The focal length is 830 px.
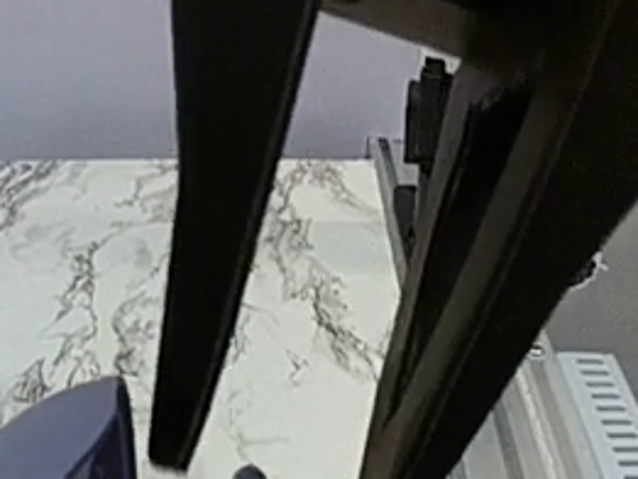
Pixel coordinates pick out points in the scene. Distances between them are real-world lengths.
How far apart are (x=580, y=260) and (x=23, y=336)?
44.1cm

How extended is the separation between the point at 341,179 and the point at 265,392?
11.09 inches

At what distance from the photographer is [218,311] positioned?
0.275 ft

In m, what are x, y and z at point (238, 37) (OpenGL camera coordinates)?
(-0.007, 0.019, -0.077)

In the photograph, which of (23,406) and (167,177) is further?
(167,177)

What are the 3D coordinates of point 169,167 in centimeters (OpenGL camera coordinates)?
(-12.7, 6.2, -69.8)

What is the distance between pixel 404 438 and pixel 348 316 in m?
0.413

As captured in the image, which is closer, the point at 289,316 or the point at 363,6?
the point at 363,6

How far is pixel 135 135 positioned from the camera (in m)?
0.760

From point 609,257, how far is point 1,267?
0.438 m

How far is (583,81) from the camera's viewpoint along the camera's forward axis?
0.078 metres

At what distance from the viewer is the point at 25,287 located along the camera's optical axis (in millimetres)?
521

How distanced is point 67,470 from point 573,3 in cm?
7.2

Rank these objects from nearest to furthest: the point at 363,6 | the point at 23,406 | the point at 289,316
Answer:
the point at 363,6 < the point at 23,406 < the point at 289,316

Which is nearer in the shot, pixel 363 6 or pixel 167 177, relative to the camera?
pixel 363 6

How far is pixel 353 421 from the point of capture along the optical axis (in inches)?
16.39

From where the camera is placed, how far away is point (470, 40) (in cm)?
12.9

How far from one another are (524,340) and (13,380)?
401 mm

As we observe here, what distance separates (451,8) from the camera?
0.402 feet

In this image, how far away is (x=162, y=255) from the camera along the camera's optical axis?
0.563 meters

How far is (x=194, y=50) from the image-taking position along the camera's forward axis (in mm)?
77

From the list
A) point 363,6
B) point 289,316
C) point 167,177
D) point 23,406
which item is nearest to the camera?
point 363,6

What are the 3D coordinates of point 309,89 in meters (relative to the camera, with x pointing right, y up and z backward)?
(-0.008, 0.136, -0.741)
